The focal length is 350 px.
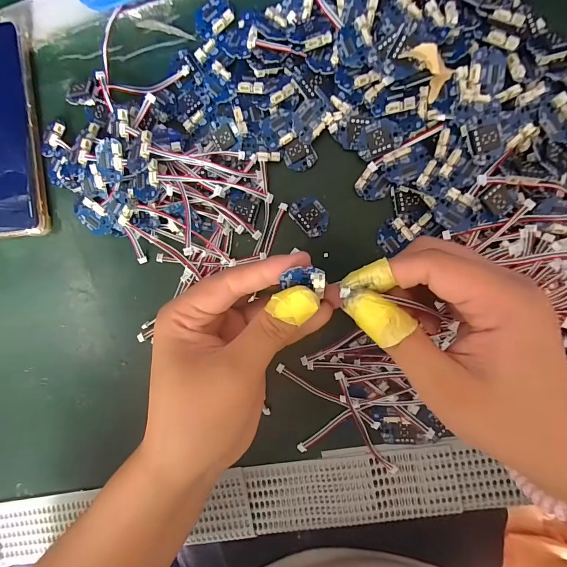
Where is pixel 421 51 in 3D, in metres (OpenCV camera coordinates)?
(0.083, -0.140, 0.213)

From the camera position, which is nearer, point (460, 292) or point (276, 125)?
point (460, 292)

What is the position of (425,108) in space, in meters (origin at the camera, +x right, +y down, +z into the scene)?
(0.091, -0.113, 0.227)

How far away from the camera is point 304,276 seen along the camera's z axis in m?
0.166

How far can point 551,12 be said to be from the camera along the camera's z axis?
234mm

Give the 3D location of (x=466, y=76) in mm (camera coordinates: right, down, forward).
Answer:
(113, -128, 220)

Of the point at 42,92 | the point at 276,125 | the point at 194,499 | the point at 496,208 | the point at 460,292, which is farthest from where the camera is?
the point at 42,92

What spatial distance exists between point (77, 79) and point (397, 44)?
238mm

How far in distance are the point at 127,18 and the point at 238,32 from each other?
0.087 metres

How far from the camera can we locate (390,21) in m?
0.225

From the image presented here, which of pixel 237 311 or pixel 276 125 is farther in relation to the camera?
pixel 276 125

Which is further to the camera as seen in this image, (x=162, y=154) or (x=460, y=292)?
(x=162, y=154)

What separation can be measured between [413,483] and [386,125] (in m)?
0.250

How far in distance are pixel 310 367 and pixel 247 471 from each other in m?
0.094

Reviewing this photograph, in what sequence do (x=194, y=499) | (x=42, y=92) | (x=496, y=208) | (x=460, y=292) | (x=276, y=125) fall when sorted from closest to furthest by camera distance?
1. (x=460, y=292)
2. (x=194, y=499)
3. (x=496, y=208)
4. (x=276, y=125)
5. (x=42, y=92)

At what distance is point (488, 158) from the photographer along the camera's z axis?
21.9cm

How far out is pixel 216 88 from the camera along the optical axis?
25.4 cm

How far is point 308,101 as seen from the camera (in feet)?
0.786

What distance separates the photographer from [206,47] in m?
0.253

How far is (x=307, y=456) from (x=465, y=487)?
0.111 meters

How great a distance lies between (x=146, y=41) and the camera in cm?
26.2

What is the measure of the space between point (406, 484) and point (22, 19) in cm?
46.1

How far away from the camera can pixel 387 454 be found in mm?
253
